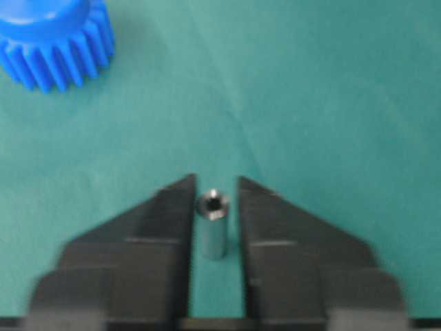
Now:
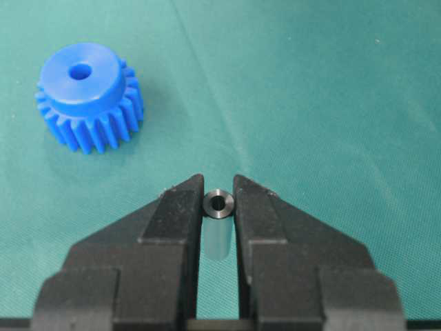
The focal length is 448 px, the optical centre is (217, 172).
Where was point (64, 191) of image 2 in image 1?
[18, 135]
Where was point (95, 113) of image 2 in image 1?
[52, 39]
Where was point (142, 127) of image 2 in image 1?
[113, 62]
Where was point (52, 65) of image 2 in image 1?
out of view
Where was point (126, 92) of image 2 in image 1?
[91, 15]
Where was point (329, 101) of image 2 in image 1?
[332, 33]
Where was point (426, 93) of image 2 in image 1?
out of view
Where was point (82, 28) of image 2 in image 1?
out of view
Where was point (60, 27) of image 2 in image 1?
out of view
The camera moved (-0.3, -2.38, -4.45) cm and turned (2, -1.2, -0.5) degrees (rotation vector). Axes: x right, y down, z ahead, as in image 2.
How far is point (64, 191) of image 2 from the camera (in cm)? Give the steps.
Same point in image 1: (18, 135)
Lens distortion: small
Corrected for the turn = (18, 135) rotated by (-2, 1.2, 0.5) degrees = (30, 149)
Shift in y = 149 − 191 = -42 px
Pixels from centre = 149 − 172 = -23 px
Depth = (focal length × move down − pixels from centre × move ahead) ÷ shift = (448 × (-2.38) − (-23) × (-4.45)) ÷ (-42) = (-1066.24 − 102.35) ÷ (-42) = -1168.59 ÷ (-42) = 27.8 cm
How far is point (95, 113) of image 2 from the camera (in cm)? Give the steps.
Same point in image 1: (52, 39)
Lens distortion: small
Corrected for the turn = (52, 39) rotated by (-2, 1.2, 0.5) degrees = (65, 55)
Shift in y = 55 − 113 = -58 px
Pixels from centre = 55 − 172 = -117 px
Depth = (focal length × move down − pixels from centre × move ahead) ÷ shift = (448 × (-2.38) − (-117) × (-4.45)) ÷ (-58) = (-1066.24 − 520.65) ÷ (-58) = -1586.89 ÷ (-58) = 27.4 cm
